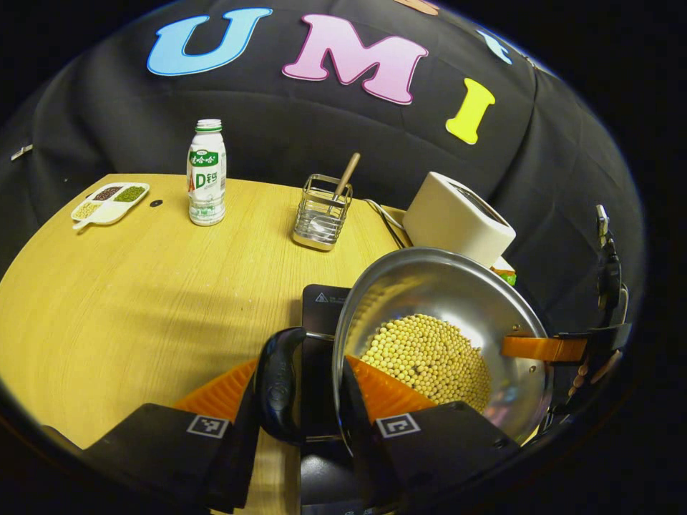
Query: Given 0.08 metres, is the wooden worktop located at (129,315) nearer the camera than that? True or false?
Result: False.
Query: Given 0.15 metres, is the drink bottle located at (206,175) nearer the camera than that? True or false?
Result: False.
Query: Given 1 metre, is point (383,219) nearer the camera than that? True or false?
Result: True.
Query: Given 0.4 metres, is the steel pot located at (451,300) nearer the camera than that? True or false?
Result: True.
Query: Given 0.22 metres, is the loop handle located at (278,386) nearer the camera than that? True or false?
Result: True.
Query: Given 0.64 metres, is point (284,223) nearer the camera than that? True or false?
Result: True.
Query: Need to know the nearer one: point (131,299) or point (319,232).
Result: Point (131,299).
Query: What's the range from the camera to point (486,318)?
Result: 0.257 metres.
